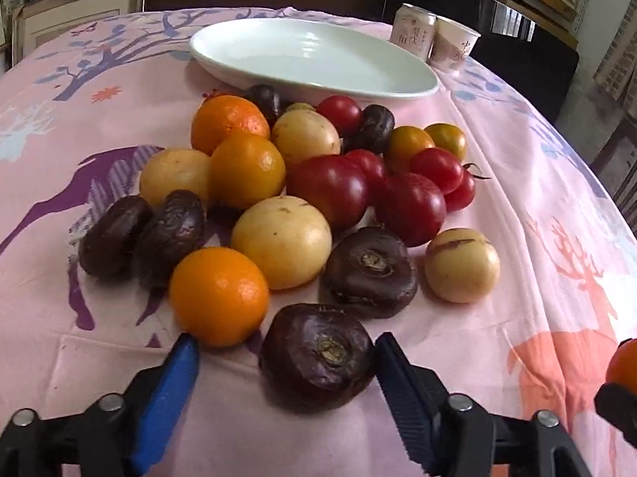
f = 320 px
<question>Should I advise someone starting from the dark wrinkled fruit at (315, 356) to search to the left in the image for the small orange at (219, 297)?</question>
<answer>Yes</answer>
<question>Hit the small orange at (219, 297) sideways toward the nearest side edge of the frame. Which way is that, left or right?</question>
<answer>Left</answer>
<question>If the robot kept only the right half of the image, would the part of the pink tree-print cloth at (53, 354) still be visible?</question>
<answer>No</answer>
